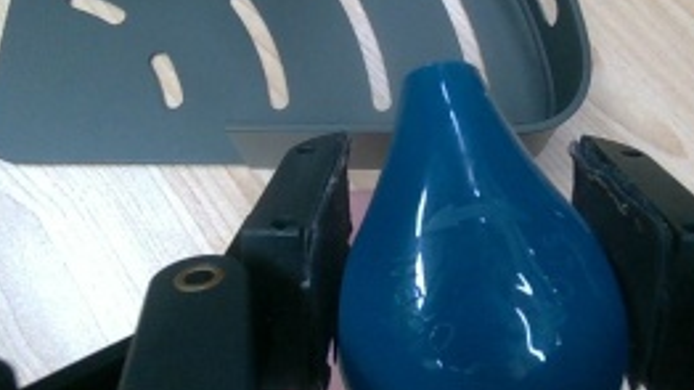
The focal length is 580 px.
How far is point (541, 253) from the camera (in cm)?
7.4
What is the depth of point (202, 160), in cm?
21.8
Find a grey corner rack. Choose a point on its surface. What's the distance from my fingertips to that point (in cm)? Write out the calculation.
Where the fingertips would meet: pixel (449, 189), depth ≈ 11.2 cm
Grey corner rack: pixel (80, 110), depth ≈ 22.1 cm
Forward = object depth - fingertip depth = 22.1 - 11.2 = 10.9 cm
Right of the fingertips ≈ -13.4 cm
Down from the fingertips ≈ -2.4 cm
Total distance = √(forward² + right² + down²) = √(10.9² + (-13.4)² + (-2.4)²) = 17.4 cm
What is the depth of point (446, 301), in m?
0.071
